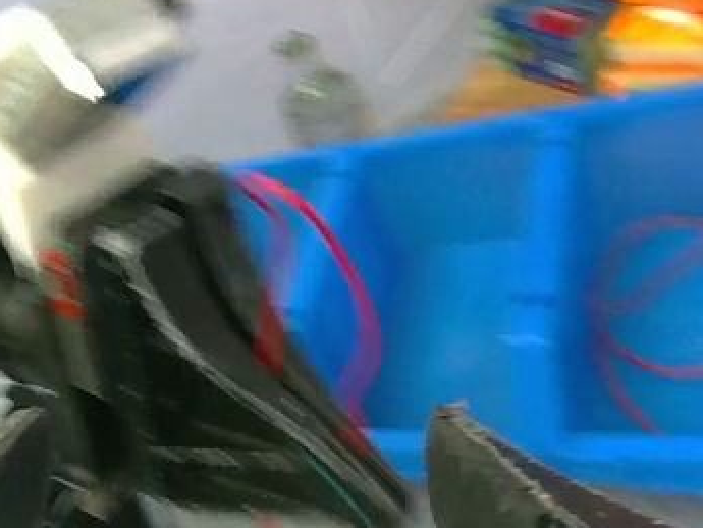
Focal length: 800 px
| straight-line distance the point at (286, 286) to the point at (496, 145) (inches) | 7.1 |
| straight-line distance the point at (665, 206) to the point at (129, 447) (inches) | 18.0 |
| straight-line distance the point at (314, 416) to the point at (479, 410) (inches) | 12.8 |
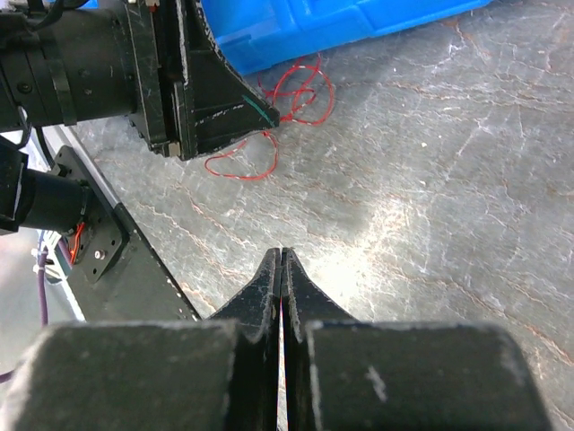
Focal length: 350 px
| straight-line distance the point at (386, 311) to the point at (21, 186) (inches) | 14.0 |
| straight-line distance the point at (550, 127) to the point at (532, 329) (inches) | 4.5 |
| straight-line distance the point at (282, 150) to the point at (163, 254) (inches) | 6.1 |
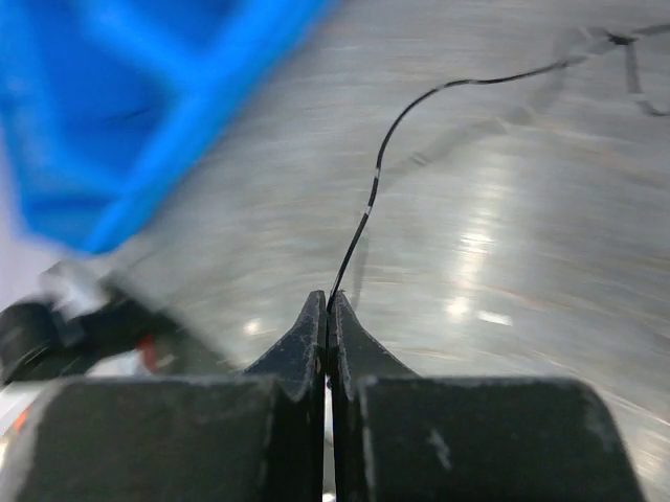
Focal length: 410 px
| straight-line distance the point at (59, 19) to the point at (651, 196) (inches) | 19.5 |
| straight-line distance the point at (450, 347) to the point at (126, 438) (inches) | 9.2 |
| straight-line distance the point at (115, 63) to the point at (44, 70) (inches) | 2.8 |
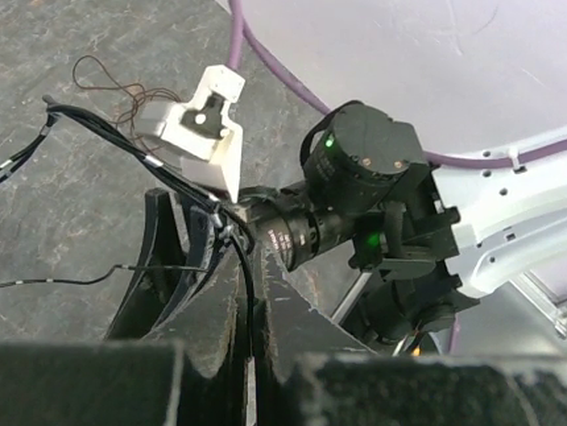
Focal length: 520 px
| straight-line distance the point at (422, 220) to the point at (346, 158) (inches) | 4.3 |
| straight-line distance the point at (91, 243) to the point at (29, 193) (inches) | 3.1 |
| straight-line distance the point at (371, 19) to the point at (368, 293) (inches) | 16.0 |
